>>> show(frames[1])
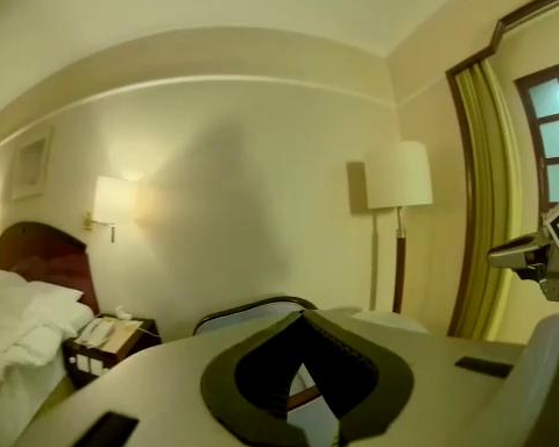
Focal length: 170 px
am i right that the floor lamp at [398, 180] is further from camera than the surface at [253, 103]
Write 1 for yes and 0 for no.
0
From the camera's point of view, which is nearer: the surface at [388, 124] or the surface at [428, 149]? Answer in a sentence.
The surface at [428, 149] is the nearer one.
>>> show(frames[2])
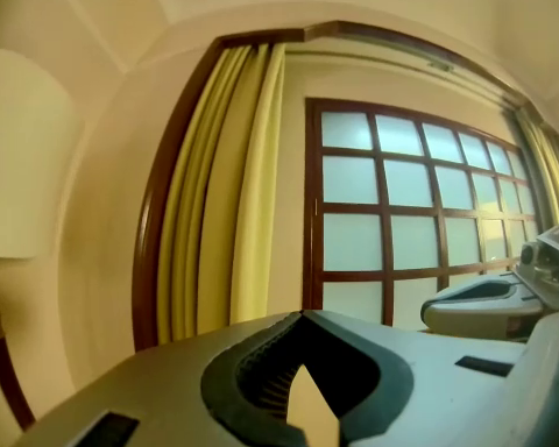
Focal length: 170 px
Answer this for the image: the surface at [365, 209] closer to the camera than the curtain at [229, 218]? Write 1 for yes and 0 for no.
0
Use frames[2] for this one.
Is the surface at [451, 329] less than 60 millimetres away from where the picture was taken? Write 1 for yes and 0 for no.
0
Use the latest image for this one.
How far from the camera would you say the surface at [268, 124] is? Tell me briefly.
472 millimetres.
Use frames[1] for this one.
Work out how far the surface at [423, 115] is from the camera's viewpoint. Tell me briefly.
About 977 millimetres from the camera.
